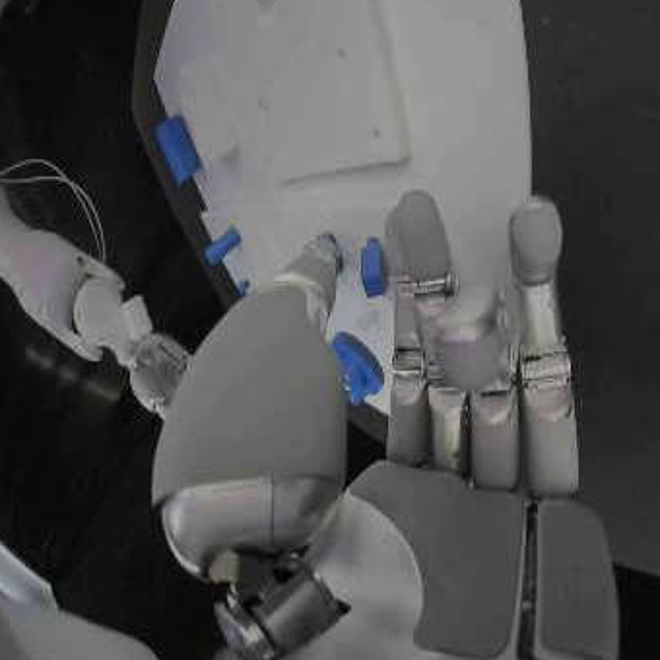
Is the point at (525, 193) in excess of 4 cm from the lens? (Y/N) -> Y.
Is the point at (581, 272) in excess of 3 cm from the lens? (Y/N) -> Y.
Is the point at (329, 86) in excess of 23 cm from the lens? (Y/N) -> N.
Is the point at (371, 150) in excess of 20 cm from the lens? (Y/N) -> N.
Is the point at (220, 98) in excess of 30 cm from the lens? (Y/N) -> N.
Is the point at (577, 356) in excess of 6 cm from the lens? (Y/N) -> Y.
